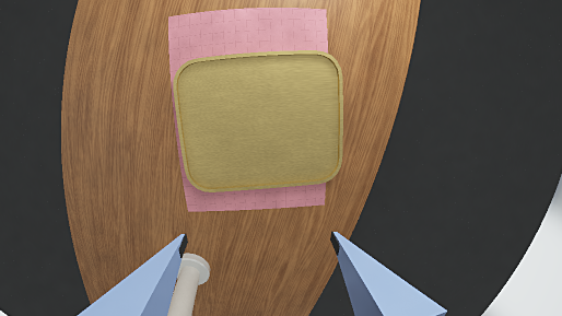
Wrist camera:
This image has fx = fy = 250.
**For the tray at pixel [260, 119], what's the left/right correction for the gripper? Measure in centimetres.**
right: 0.6 centimetres

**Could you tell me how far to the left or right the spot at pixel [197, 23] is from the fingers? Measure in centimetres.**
left: 10.4 centimetres

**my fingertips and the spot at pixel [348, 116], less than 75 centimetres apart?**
yes

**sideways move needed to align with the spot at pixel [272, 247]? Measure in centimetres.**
right: 3.1 centimetres

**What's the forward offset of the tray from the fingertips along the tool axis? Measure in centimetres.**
29.9 centimetres

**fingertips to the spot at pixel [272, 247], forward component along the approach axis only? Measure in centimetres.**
29.8 centimetres

